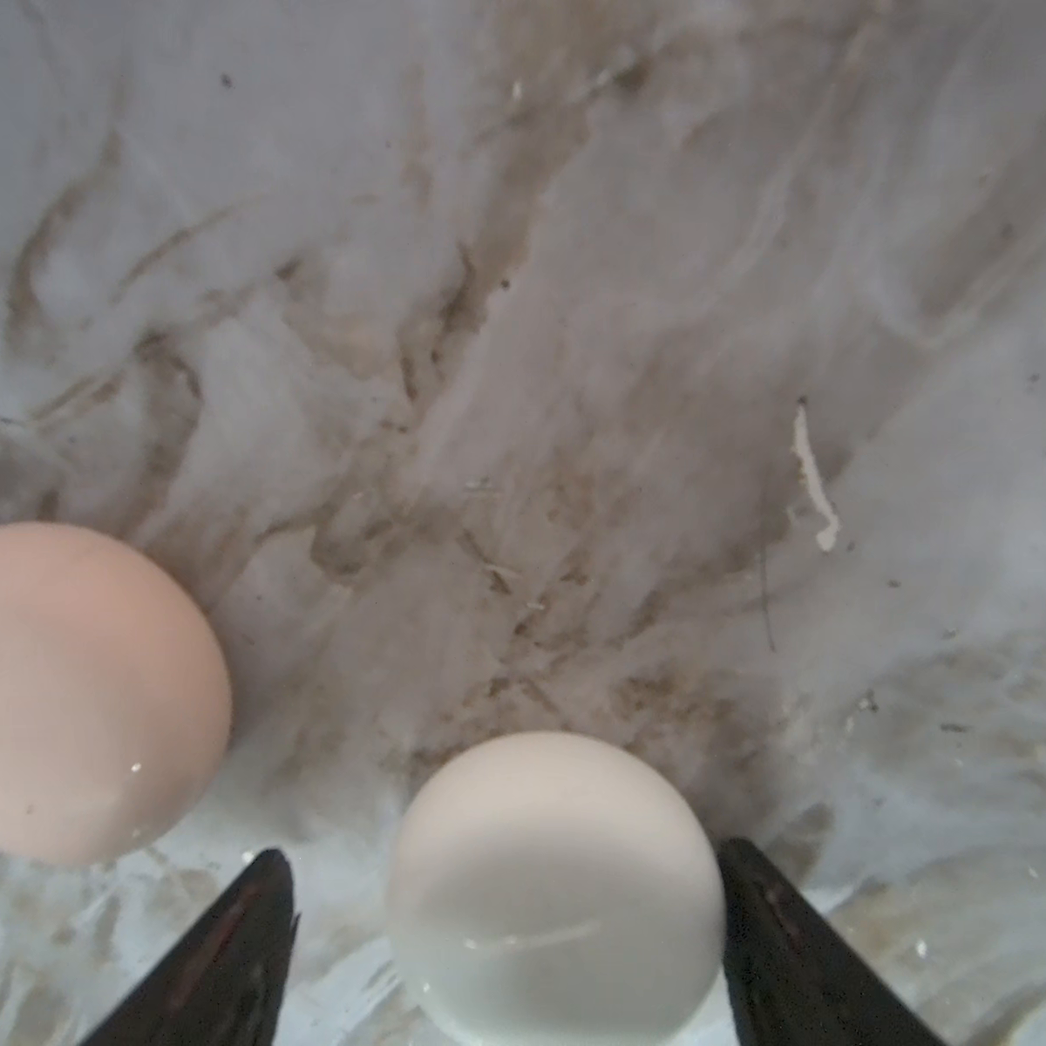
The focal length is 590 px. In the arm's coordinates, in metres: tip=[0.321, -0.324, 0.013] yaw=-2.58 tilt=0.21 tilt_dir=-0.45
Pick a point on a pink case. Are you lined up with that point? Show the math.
Pink case: at (46, 689)
Spot straight below the gripper: (499, 855)
Offset right in the image ≈ -0.058 m
Offset up in the image ≈ 0.037 m
Image right, in the arm's axes = (cos(yaw), sin(yaw)) = (cos(-2.58), sin(-2.58)) = (-0.846, -0.533)
Image up, in the arm's axes = (-sin(yaw), cos(yaw)) = (0.533, -0.846)
Move = offset right * image right + offset up * image up = -0.058 * (-0.846, -0.533) + 0.037 * (0.533, -0.846) = (0.069, 0.000) m
New position = tip + move = (0.321, -0.324) + (0.069, 0.000) = (0.390, -0.324) m
Distance to move = sqrt(0.069^2 + 0.000^2) = 0.069 m
Lined up (within 0.02 m)? 0.069 >= 0.02, so no
